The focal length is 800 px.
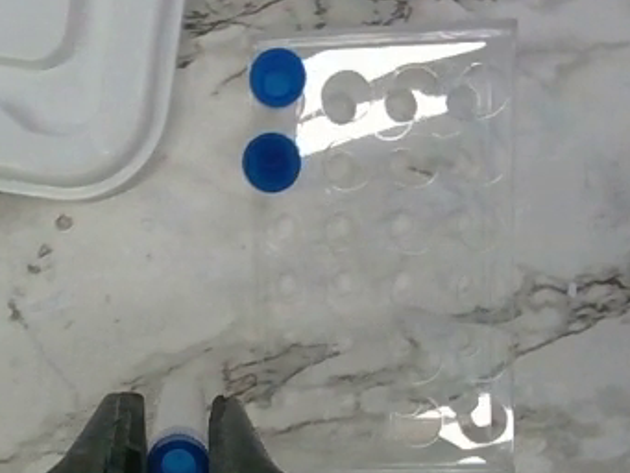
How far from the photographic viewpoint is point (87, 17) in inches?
9.92

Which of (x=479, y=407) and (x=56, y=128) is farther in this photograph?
(x=479, y=407)

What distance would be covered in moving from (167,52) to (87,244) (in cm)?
6.8

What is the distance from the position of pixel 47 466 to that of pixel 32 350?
42 millimetres

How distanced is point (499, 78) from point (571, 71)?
0.02m

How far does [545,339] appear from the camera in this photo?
273 millimetres

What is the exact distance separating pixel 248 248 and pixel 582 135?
0.11 metres

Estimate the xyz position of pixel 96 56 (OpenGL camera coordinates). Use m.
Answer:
(-0.069, 0.057, -0.253)

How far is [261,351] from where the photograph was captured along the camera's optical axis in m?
0.27

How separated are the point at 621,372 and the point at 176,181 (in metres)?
0.16

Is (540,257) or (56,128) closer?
(56,128)

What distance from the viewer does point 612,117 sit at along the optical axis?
27.3 cm

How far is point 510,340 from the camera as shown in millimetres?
273

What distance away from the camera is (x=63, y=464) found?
10.3 centimetres

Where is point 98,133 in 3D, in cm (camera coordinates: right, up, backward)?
(-6.9, 3.2, -25.1)

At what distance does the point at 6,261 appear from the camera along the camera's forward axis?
0.868 feet

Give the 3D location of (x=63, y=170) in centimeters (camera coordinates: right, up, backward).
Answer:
(-8.1, 2.1, -25.1)

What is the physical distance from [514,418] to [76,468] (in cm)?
20.1

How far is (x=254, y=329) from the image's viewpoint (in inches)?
10.58

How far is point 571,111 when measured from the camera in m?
0.27
